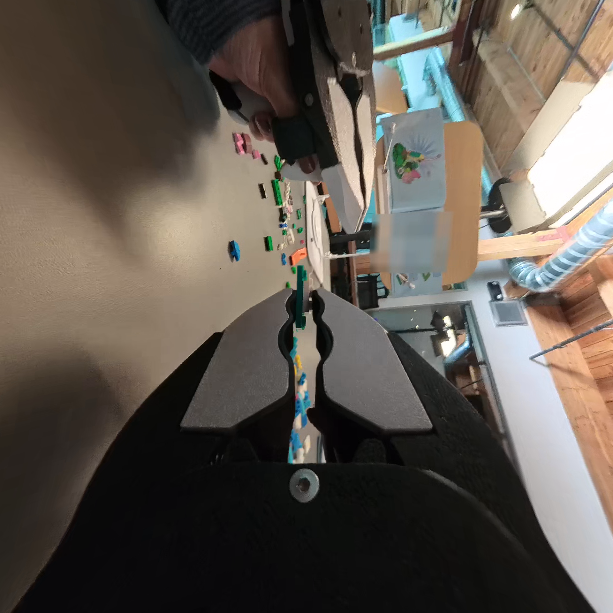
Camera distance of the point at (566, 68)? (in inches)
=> 106 inches.
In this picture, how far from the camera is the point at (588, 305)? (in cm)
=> 310 centimeters.
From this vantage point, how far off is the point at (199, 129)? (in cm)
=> 18 centimeters.
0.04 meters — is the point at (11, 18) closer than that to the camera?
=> No.
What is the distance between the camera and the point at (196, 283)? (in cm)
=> 16 centimeters.
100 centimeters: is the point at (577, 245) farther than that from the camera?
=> Yes.
